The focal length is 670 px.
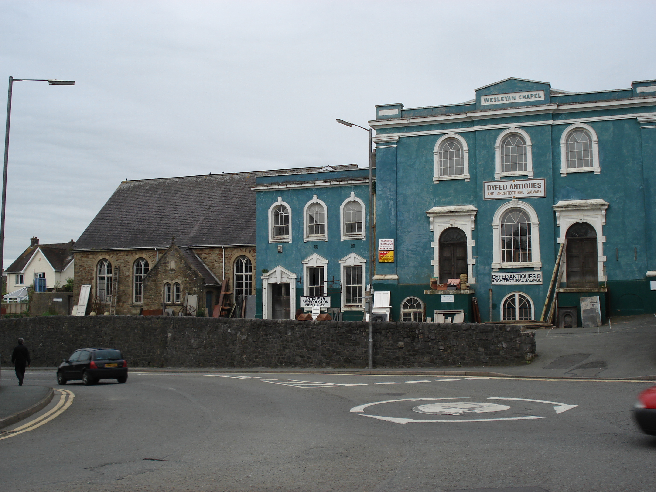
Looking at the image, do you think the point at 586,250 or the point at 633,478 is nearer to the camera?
the point at 633,478

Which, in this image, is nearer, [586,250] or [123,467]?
[123,467]

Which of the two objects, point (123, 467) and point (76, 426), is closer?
point (123, 467)

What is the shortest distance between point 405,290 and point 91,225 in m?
25.8

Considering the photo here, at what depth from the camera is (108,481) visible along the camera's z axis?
24.2ft

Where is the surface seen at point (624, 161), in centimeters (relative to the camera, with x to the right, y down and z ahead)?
(1248, -354, 2803)

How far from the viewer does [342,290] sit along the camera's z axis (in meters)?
33.4

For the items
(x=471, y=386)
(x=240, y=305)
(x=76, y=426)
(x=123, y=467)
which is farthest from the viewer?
(x=240, y=305)

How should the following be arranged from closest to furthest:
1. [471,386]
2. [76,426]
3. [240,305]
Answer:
[76,426]
[471,386]
[240,305]

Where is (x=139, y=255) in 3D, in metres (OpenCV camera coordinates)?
(-12.25, 0.60, 43.34)

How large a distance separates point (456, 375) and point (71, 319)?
80.0 ft

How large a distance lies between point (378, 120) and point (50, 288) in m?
43.0

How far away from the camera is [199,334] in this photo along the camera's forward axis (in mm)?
29875

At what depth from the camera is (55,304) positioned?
4594 centimetres

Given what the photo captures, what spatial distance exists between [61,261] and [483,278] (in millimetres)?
61496

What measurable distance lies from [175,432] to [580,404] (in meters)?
7.34

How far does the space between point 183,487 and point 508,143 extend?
83.9ft

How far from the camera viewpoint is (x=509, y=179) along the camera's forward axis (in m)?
29.4

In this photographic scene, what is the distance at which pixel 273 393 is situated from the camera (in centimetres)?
1666

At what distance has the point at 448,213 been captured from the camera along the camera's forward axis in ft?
98.4

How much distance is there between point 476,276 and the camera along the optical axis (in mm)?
29453

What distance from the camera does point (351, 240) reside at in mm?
33594

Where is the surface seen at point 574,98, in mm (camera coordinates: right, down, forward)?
(10608, -6351, 28719)
